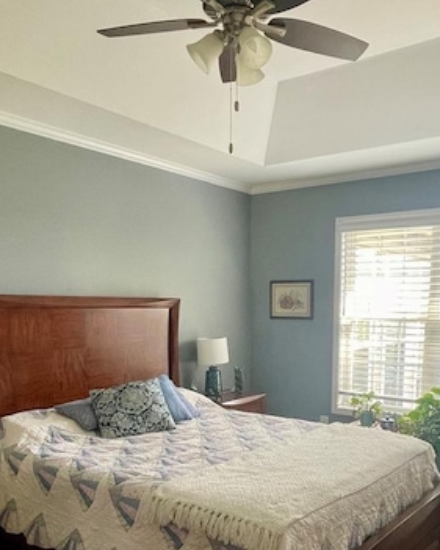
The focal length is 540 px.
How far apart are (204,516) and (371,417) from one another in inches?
108

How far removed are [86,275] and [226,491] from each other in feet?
7.59

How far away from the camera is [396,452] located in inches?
105

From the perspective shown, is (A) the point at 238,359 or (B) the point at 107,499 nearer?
(B) the point at 107,499

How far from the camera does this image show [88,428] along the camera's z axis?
3253mm

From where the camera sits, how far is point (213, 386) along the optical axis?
4563 millimetres

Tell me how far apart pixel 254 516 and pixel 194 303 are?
3081mm

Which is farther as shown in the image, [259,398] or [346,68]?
[259,398]

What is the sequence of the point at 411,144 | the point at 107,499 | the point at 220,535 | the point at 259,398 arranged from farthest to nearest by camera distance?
the point at 259,398 > the point at 411,144 > the point at 107,499 > the point at 220,535

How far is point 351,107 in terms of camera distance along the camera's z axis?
382 centimetres

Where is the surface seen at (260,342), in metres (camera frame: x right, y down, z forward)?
(0.41, 0.70, 5.33)

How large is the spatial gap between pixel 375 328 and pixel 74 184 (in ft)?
8.58

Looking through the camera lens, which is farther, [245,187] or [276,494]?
[245,187]

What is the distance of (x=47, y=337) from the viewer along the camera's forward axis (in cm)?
352

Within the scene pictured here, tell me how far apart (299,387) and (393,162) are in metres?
2.09

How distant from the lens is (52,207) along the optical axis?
3.86 metres

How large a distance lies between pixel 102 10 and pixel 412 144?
7.00 ft

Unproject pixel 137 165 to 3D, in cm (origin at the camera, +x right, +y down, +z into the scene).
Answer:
(-60, -75, 446)

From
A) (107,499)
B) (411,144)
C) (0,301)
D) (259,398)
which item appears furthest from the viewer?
(259,398)

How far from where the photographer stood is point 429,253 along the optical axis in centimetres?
436

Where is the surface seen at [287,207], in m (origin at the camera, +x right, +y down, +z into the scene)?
(0.65, -0.56, 5.27)

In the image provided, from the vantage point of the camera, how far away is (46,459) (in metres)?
2.64

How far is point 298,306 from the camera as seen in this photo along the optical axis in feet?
16.7
